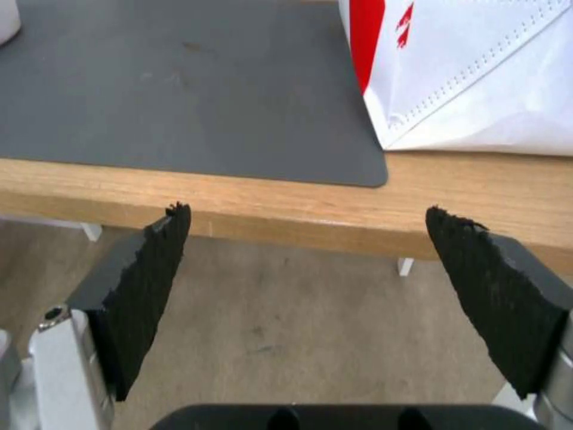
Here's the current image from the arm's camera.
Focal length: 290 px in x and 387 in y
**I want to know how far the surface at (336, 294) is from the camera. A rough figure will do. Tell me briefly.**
Depth: 1156 millimeters.

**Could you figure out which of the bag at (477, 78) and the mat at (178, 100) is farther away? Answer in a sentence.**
That would be the mat.

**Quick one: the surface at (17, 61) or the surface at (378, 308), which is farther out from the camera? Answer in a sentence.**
The surface at (378, 308) sits farther back.

